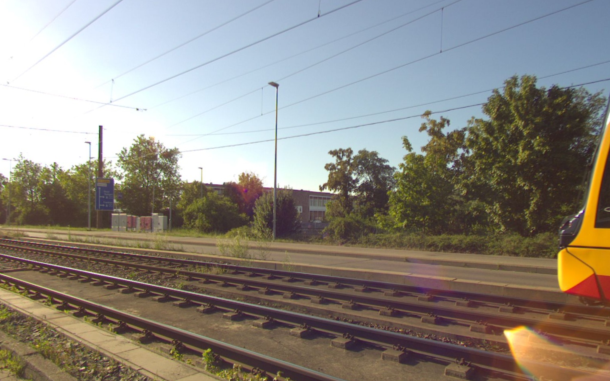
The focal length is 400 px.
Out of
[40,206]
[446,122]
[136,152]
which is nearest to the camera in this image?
[446,122]

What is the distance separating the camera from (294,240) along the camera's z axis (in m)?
21.3

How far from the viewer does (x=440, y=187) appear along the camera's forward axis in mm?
18500

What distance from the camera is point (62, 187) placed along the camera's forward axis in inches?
2486

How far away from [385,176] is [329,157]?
6506 millimetres

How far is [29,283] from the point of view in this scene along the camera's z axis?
30.6 ft

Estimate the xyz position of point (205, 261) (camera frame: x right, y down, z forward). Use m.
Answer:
(-3.40, 2.36, 13.48)

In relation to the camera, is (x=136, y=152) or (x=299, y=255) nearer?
(x=299, y=255)

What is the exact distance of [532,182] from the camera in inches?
550

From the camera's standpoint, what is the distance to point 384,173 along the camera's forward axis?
4344 centimetres

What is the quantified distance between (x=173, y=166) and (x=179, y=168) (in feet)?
3.31

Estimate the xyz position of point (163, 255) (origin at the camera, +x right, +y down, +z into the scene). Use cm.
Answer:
(-550, 247, 1525)

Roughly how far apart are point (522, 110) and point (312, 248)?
32.9 feet

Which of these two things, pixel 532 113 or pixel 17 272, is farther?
pixel 532 113

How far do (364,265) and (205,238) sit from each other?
15660 mm

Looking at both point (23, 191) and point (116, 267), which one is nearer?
point (116, 267)

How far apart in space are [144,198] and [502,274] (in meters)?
54.1

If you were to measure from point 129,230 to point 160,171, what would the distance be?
25067mm

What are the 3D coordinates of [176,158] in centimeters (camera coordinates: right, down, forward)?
(-1982, -471, 6124)

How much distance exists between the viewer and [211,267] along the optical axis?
11.5 metres

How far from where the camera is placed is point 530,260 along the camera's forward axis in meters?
13.4

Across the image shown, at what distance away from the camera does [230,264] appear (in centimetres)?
1264

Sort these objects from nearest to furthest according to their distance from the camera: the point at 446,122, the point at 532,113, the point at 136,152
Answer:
the point at 532,113 < the point at 446,122 < the point at 136,152
